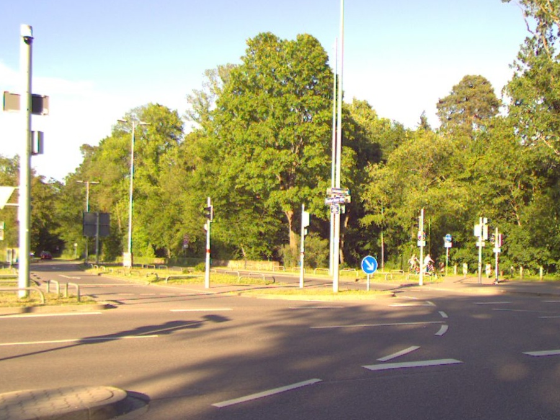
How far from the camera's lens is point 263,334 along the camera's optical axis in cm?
915

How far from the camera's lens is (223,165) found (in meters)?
57.7

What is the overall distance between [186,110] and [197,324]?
2488 inches

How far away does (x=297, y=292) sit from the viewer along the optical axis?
59.1 feet

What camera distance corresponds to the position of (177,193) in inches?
2733

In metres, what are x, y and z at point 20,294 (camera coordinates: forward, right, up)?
(13.80, -5.78, -1.82)

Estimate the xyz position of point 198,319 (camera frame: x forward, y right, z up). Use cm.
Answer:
(1075, -144, -186)

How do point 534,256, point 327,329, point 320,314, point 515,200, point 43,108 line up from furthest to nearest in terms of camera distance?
1. point 515,200
2. point 534,256
3. point 43,108
4. point 320,314
5. point 327,329

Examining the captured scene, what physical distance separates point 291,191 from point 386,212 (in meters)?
9.41

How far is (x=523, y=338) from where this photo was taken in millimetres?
9163

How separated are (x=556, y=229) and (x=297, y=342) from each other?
133ft

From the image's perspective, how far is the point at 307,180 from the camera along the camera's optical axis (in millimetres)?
56545

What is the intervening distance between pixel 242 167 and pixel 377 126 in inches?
957

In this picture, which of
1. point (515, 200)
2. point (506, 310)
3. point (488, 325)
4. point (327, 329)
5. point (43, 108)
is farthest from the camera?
point (515, 200)

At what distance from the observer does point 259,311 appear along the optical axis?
12340 millimetres

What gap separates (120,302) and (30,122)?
14.9 feet

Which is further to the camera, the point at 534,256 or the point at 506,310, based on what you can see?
the point at 534,256

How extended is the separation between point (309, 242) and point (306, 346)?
45.5 meters

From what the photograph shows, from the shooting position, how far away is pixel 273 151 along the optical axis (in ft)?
171

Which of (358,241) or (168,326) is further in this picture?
(358,241)

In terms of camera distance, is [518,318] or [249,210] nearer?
[518,318]

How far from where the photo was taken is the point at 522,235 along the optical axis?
153 ft

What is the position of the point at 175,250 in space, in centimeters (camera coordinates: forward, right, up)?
(7744, -1318, -502)
